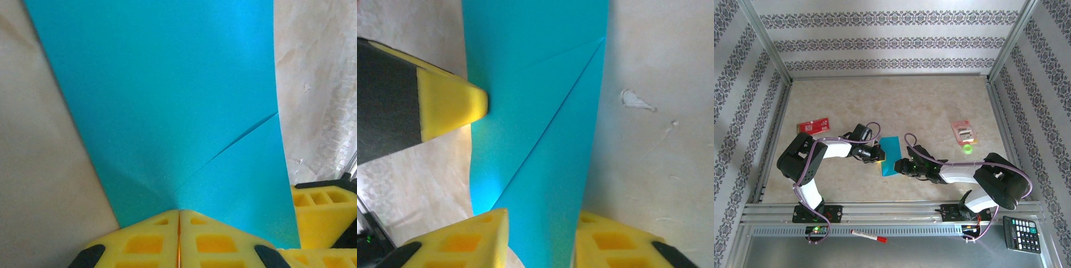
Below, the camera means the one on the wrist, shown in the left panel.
1. How much distance separates the camera from the sheet at <169, 100> in millimetres? A rough figure will do.
74
2. What distance separates the point at <140, 83> from the camera in millimetres? A rough figure will do.
65
3. I'd like the distance from the camera to the point at <75, 25>. [millimetres] A rough figure will do.
49
4. Estimate the camera's range to the point at <158, 232>. [millimetres] A rough figure will do.
72
5. Camera distance of the point at <326, 215> in millimetres? A rough figure will do.
143
6. Is the point at <327, 60> farther from the camera than the point at <259, 201>, or is it the other way around?
point at <327, 60>
7. For this image, determine the depth of the point at <210, 119>. [millimetres] A rough figure will do.
91
